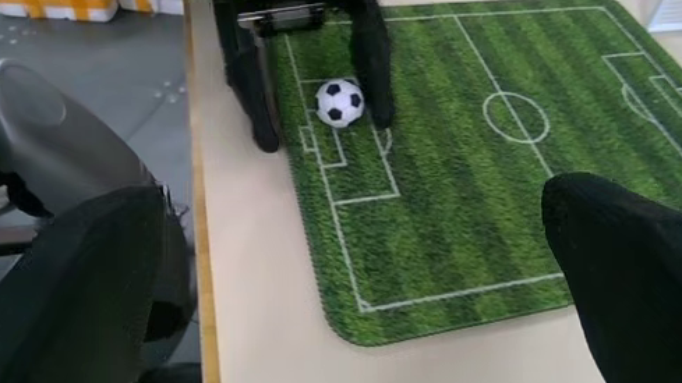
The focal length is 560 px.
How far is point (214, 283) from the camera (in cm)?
21.7
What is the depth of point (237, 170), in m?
0.255
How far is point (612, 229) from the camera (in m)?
0.080
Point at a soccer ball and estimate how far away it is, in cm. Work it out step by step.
Pixel: (339, 96)
Opposite edges: (340, 80), (340, 127)
Size in the image = 127 - 80 = 47 px
True size ≈ 2.3 cm
Distance = focal length · true size / size in the image = 560 · 2.3 / 47 = 27.4 cm
